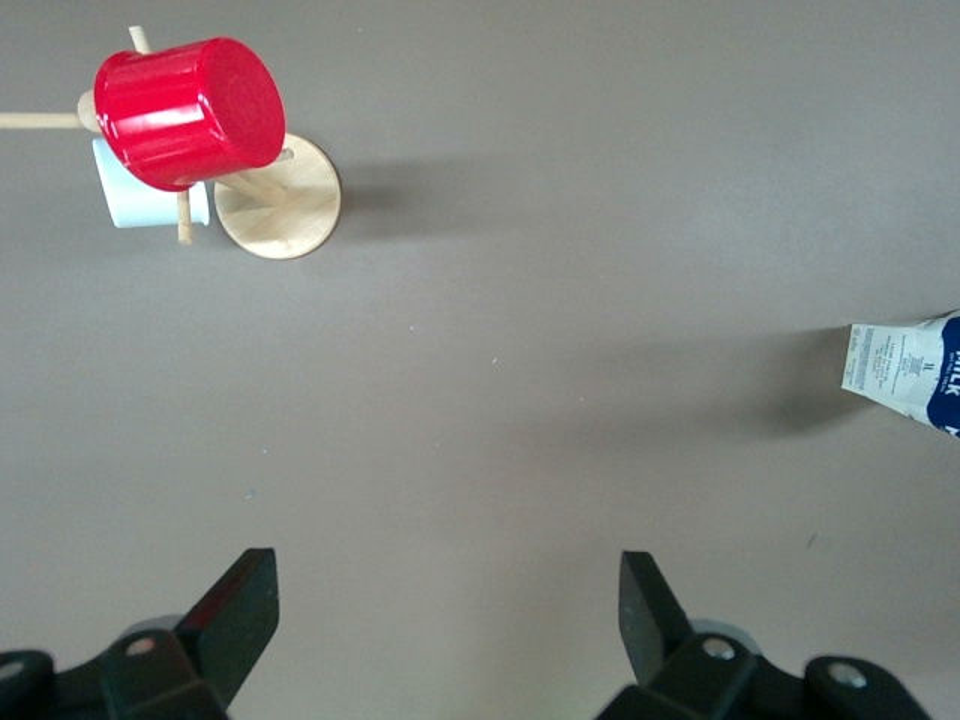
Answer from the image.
<question>To center the gripper on the red plastic cup at (188, 108), go left or right? Answer in JSON.</question>
<answer>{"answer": "left"}</answer>
<question>What is the projected distance from the fingertips to the red plastic cup at (188, 108) along the approach direction in millimetres? Answer in JSON.</question>
<answer>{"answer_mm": 143}</answer>
